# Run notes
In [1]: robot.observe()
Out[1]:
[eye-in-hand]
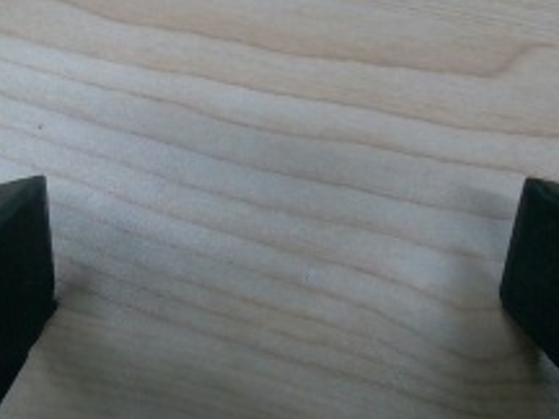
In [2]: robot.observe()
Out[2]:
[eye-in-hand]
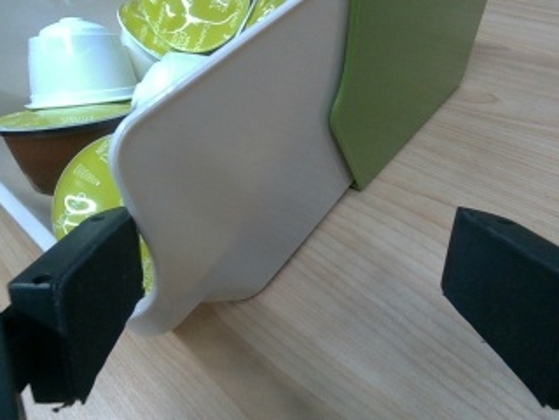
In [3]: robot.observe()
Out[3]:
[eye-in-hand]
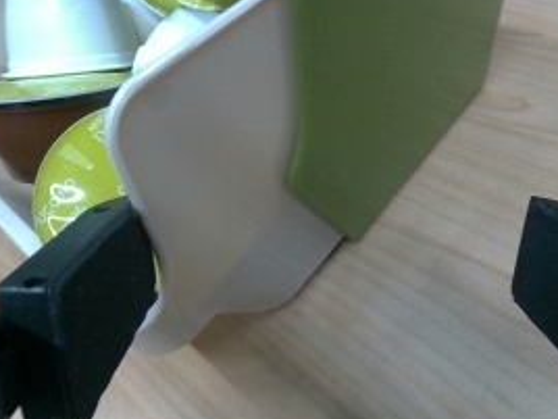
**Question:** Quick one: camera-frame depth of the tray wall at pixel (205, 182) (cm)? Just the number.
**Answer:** 8.9

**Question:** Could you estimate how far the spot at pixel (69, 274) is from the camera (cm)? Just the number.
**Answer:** 6.5

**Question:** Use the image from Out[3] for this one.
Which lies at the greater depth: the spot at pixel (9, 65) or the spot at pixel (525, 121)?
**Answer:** spot at pixel (525, 121)

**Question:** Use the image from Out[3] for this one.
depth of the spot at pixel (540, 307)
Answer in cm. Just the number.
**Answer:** 8.7

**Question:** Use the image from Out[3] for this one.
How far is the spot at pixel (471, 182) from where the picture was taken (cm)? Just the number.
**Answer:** 19.6

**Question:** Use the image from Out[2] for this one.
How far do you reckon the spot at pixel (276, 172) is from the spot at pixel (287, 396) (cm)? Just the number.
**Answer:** 8.5

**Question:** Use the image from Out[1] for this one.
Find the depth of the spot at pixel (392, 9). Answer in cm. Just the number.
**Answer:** 13.4

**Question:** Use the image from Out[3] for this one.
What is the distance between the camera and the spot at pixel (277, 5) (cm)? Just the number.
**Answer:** 8.2

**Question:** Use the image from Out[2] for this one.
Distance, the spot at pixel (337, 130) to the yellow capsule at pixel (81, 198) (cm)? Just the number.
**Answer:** 9.6

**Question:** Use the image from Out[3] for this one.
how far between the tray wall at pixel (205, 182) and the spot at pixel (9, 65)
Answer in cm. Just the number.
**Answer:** 12.0

